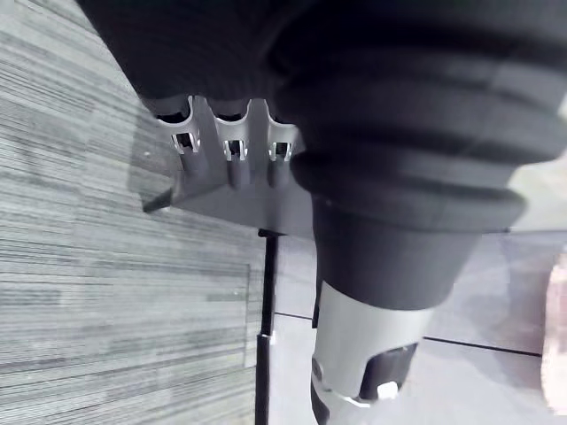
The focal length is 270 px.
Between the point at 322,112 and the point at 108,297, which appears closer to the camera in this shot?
the point at 322,112

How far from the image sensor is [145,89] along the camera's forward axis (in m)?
0.08

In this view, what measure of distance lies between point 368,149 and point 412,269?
3.0cm

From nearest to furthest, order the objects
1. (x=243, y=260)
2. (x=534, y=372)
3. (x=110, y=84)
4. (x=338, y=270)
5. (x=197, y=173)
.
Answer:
(x=338, y=270), (x=197, y=173), (x=534, y=372), (x=110, y=84), (x=243, y=260)

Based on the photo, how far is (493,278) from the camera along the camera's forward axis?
478 millimetres

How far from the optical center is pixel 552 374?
397 mm

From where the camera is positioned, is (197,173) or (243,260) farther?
(243,260)

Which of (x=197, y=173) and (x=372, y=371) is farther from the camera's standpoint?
(x=197, y=173)

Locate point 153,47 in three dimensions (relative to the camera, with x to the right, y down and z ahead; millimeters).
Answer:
(-32, -41, 64)

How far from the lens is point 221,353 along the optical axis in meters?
0.71

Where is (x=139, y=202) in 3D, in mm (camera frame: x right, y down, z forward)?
(-330, -41, 586)

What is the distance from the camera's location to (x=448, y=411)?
49.9cm

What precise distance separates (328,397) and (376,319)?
4.8 centimetres

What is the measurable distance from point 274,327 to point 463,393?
50.4 cm

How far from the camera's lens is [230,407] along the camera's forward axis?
72.6 centimetres

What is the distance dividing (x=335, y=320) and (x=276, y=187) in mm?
130

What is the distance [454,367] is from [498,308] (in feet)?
0.46

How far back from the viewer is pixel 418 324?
0.254ft

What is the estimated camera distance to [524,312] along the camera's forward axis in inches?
17.46

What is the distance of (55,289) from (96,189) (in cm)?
19.5

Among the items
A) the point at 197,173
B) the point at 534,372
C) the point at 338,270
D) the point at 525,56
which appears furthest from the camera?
the point at 534,372

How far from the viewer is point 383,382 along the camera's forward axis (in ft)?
0.28

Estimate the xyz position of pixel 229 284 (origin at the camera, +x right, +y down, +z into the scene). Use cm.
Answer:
(-17.1, 17.6, 74.3)
